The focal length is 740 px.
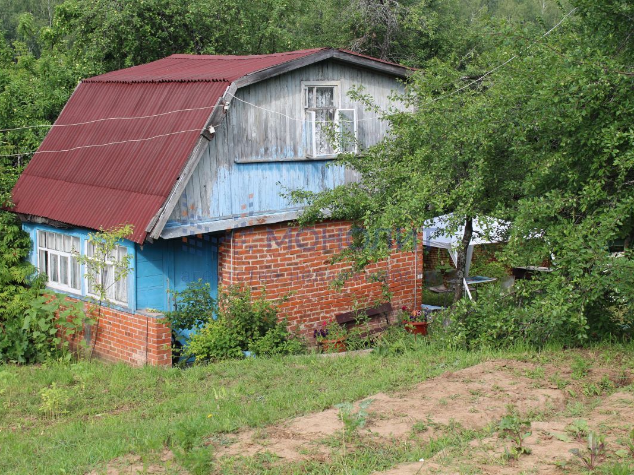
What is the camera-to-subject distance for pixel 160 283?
12.0 metres

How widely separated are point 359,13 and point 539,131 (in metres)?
14.5

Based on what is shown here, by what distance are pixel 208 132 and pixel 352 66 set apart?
3.57 metres

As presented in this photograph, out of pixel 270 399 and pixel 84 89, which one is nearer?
pixel 270 399

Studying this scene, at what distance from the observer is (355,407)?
7.59 meters

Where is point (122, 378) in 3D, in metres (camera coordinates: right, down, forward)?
(-2.72, 1.97, 10.29)

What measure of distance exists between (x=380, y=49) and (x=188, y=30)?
620 centimetres

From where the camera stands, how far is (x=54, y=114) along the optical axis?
623 inches

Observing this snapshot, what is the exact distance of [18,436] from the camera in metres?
8.05

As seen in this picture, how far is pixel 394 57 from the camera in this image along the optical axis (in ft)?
77.9

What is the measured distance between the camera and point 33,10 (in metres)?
54.4

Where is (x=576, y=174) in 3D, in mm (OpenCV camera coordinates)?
(3100, -757, 8899)

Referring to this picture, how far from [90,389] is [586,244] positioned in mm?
6583

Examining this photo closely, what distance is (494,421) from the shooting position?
6.85m

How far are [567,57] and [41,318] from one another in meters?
8.77

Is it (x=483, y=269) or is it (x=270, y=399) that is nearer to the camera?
(x=270, y=399)

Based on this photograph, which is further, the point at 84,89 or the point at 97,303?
the point at 84,89

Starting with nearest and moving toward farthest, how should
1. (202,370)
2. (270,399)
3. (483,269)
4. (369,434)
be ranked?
(369,434) → (270,399) → (202,370) → (483,269)

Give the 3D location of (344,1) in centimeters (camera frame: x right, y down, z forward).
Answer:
(94, -799, 2507)

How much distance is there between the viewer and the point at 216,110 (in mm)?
11579

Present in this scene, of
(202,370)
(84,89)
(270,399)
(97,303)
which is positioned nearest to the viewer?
(270,399)

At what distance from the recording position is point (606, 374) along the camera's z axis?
820 centimetres

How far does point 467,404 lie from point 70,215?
7.87 meters
